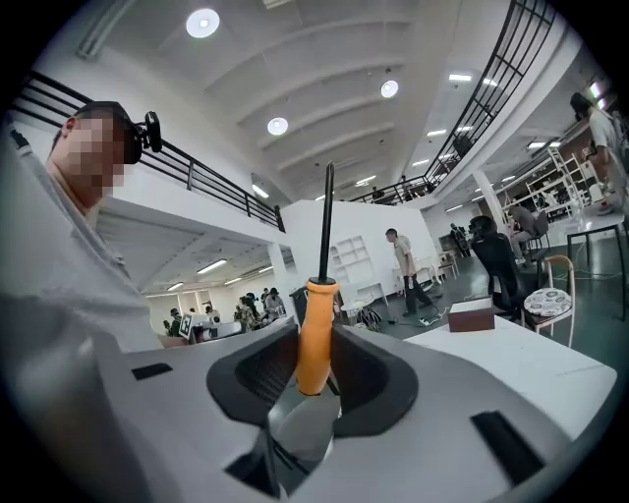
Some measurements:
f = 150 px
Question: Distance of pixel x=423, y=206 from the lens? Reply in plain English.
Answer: The z-distance from the camera to pixel x=423, y=206 is 482.9 cm.

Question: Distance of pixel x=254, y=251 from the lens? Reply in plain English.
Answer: The z-distance from the camera to pixel x=254, y=251 is 433.7 cm.

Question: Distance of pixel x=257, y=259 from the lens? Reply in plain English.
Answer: The z-distance from the camera to pixel x=257, y=259 is 526.2 cm.

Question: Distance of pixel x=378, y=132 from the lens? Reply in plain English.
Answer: The z-distance from the camera to pixel x=378, y=132 is 503.4 cm.

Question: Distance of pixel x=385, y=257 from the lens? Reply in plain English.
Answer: The z-distance from the camera to pixel x=385, y=257 is 370.6 cm.

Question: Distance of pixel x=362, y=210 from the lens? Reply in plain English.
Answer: The z-distance from the camera to pixel x=362, y=210 is 395.0 cm.

